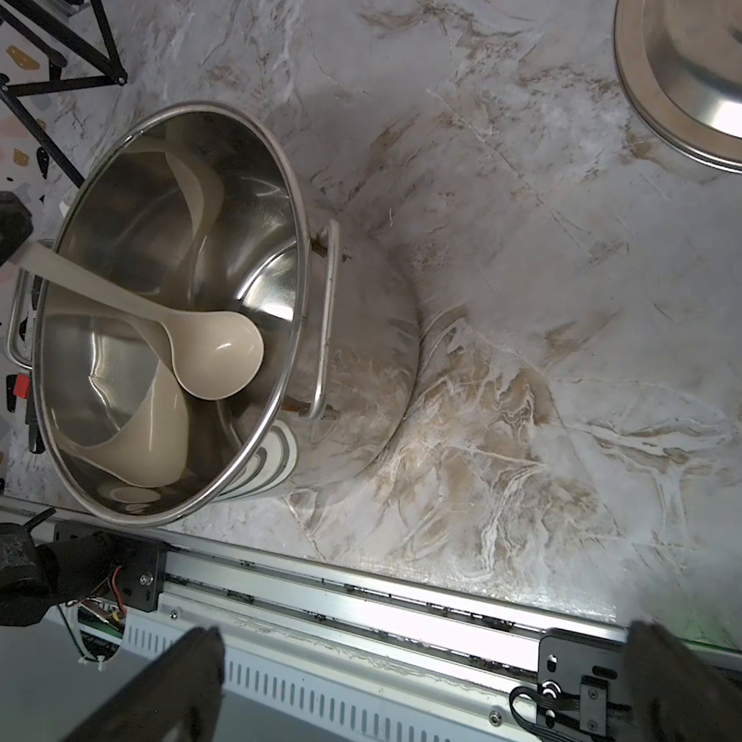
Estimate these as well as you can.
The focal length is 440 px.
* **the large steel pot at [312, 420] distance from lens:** 27.1 centimetres.
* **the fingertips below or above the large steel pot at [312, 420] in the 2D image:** Below.
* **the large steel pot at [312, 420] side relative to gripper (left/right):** Left.
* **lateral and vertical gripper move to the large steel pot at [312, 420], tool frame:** 7.3 centimetres to the left, then 4.6 centimetres down.
